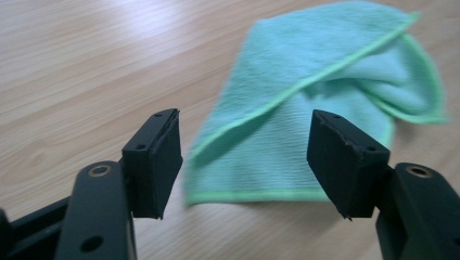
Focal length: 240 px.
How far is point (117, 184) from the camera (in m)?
0.07
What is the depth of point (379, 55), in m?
0.19
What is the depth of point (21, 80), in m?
0.19
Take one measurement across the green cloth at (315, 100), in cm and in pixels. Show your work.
Physical span ≈ 18.2 cm
Opposite edges: (216, 104), (443, 97)
Span in pixels = √((443 - 216)² + (104 - 97)²) = 227 px
